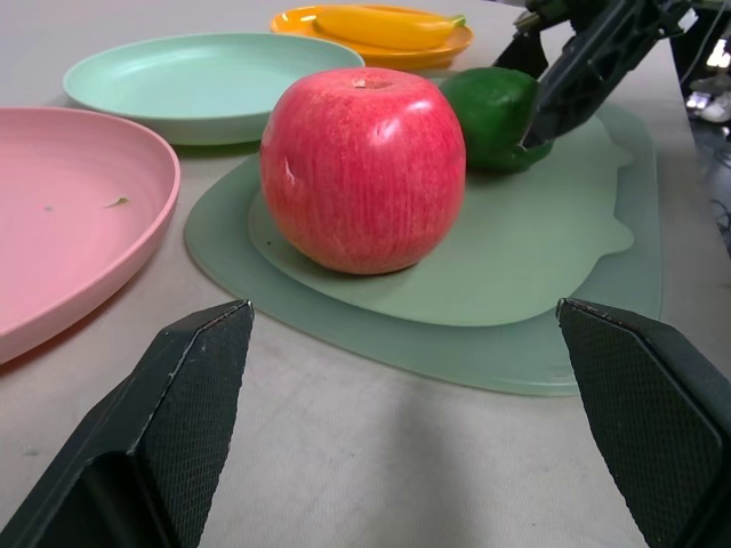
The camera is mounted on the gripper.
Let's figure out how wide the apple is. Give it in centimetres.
Somewhere near 7.2 cm.

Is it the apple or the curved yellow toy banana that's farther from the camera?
The curved yellow toy banana sits farther back.

